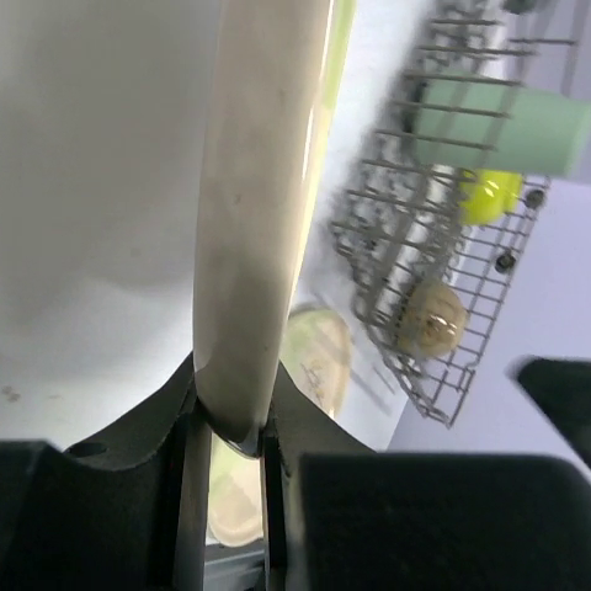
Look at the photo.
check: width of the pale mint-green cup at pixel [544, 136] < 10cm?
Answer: yes
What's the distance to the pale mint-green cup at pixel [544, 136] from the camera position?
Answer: Roughly 387mm from the viewpoint.
